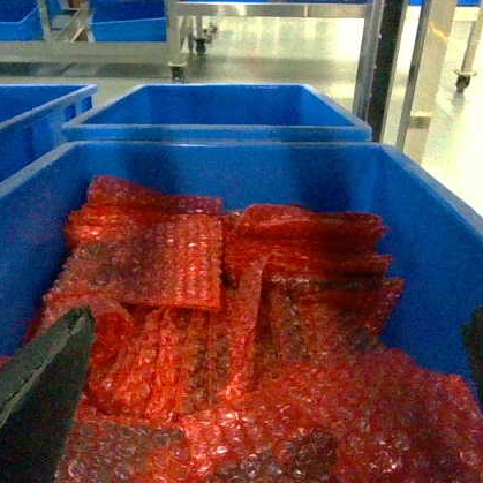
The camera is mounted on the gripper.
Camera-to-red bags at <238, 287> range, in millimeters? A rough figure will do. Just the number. 368
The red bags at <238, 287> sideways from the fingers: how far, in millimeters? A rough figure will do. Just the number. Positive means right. -10
